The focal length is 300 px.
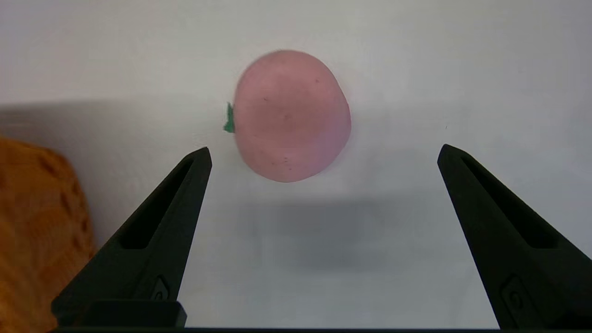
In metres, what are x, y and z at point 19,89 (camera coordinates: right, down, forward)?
(-0.182, -0.052, 0.195)

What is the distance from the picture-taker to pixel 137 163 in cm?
20.5

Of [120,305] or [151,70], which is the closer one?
[120,305]

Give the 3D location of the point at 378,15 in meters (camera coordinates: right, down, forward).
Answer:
(0.053, -0.100, 0.194)

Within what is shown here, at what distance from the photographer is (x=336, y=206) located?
0.214 m

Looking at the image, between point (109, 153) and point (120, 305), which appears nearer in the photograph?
point (120, 305)

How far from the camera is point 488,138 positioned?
0.686 ft

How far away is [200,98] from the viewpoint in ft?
0.654

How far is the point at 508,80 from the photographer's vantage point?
0.667ft

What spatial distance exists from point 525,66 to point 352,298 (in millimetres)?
204

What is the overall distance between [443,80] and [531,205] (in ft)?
0.375

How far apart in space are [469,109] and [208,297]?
0.230 metres

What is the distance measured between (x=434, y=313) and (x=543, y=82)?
0.185m

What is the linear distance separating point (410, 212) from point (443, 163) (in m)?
0.103

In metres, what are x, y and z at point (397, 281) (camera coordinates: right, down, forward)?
(0.076, 0.085, 0.224)

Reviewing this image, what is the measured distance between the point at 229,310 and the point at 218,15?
8.18 inches

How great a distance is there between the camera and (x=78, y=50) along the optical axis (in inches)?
7.58

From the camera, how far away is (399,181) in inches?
8.35

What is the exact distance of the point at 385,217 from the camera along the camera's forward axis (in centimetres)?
21.6

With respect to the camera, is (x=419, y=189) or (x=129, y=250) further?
(x=419, y=189)

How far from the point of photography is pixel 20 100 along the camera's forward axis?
0.196 metres
